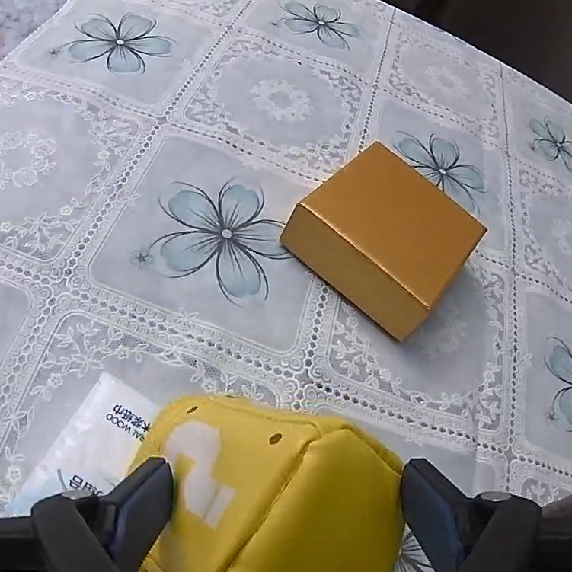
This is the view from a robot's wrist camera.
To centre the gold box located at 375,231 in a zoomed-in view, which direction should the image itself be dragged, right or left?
Left
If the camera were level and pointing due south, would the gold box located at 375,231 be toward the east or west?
West
